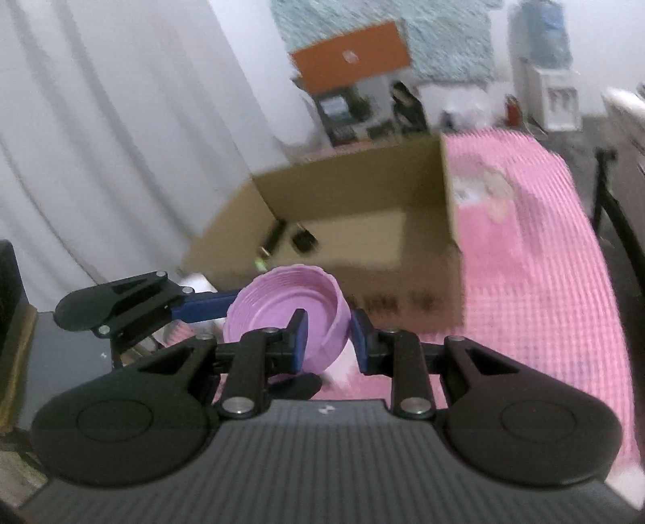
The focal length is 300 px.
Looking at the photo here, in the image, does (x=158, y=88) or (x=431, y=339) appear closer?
(x=431, y=339)

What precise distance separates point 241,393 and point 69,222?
126.9 centimetres

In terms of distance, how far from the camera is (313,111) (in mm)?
1862

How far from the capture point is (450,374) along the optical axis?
7.8 cm

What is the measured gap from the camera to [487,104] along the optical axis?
149.6 cm

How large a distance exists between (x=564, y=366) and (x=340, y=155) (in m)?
0.38

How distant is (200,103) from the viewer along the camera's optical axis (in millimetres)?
1357

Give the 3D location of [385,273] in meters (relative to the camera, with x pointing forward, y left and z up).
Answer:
(0.233, -0.046, -0.017)

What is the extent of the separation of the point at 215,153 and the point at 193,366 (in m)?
1.56

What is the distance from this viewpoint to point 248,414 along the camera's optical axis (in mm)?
55

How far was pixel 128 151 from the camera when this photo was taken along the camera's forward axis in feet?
3.54

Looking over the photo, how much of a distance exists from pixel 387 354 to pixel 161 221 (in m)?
1.43

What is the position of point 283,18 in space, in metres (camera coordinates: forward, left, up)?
(1.480, 0.270, 1.469)

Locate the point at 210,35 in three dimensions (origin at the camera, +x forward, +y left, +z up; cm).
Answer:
(116.0, 58.5, 109.0)

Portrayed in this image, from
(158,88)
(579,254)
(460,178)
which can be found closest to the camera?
(579,254)

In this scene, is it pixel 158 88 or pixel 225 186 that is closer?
pixel 158 88

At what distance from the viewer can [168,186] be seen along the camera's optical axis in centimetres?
126.8

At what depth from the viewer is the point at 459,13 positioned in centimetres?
116.7

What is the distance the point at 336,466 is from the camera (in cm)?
4.2

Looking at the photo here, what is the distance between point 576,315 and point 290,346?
0.955 ft

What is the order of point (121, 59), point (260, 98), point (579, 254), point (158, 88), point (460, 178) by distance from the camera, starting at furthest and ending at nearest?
point (260, 98), point (158, 88), point (121, 59), point (460, 178), point (579, 254)

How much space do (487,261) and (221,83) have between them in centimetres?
155.7

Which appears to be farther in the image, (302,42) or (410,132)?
(302,42)
